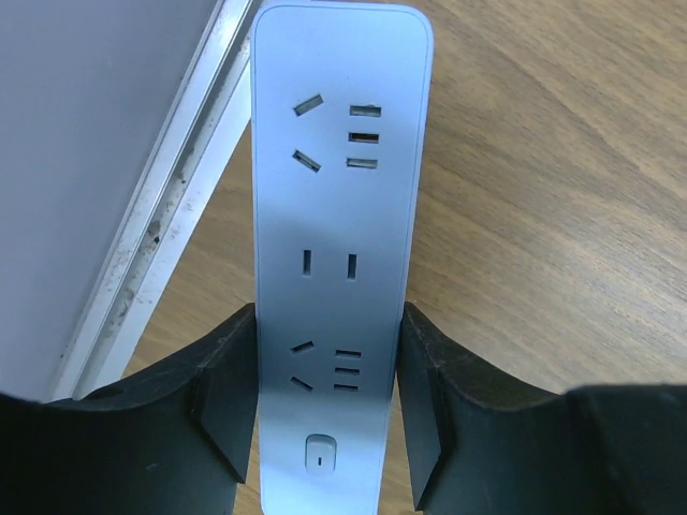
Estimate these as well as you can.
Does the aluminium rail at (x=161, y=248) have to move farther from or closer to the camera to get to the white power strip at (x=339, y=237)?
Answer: closer
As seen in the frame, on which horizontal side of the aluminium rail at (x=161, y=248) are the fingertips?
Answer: right
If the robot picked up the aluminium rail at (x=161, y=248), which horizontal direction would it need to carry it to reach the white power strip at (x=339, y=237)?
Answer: right
